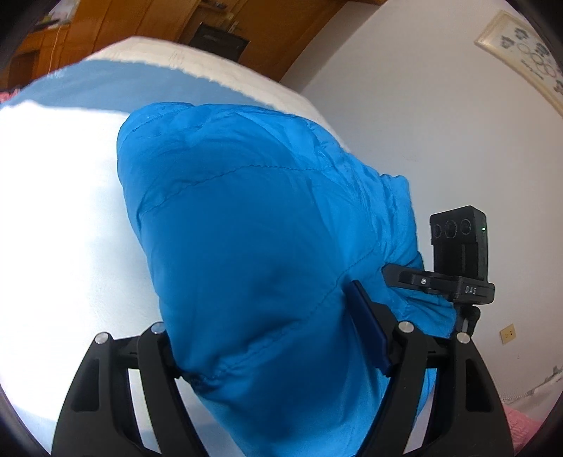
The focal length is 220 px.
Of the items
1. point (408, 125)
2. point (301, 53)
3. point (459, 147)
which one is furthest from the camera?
point (301, 53)

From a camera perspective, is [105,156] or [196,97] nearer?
[105,156]

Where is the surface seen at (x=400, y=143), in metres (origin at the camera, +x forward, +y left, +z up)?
(1.080, -0.704, 0.528)

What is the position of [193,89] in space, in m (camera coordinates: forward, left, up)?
(0.338, 0.178, 0.285)

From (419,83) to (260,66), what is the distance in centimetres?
185.3

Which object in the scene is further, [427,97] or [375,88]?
[375,88]

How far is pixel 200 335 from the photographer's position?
65mm

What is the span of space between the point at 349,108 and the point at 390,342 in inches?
67.53

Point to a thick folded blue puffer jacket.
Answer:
(246, 210)

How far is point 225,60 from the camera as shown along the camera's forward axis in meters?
0.70

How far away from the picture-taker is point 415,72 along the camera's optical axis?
3.069ft

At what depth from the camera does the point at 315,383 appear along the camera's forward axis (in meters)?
0.07

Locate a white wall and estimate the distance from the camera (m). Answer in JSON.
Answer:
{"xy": [422, 123], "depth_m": 0.955}

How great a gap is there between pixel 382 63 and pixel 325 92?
1.956ft

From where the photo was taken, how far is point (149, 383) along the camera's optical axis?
0.131ft

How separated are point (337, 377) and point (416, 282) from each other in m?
0.11

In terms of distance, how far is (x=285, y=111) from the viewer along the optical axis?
1.885ft

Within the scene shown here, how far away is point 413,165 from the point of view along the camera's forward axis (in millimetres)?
1015

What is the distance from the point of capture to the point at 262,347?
0.07 m
